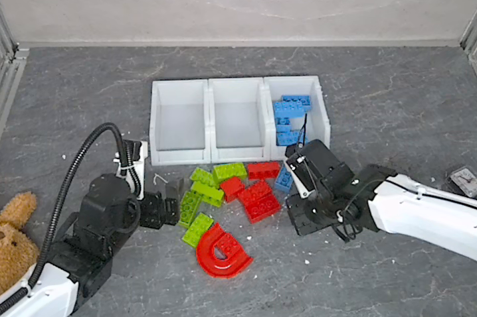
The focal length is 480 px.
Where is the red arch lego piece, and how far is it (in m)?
(220, 254), 0.886 m
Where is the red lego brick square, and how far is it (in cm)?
(232, 188), 95.2 cm
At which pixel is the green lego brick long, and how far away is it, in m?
(212, 194), 0.943 m
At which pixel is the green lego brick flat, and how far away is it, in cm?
(198, 176), 98.9 cm
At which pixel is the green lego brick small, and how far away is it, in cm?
(192, 236), 90.3 cm
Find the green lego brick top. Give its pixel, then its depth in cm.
(221, 172), 96.5 cm
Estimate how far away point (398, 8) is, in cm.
119.2
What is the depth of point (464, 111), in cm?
111.1
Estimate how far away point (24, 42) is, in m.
1.273
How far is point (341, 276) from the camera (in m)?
0.869
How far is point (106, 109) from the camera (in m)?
1.111
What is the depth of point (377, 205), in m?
0.606
